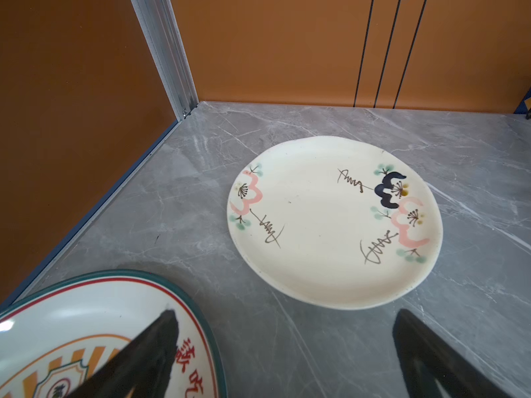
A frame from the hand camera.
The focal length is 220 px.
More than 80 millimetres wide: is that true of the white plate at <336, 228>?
yep
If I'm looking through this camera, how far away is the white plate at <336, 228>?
21.1 centimetres
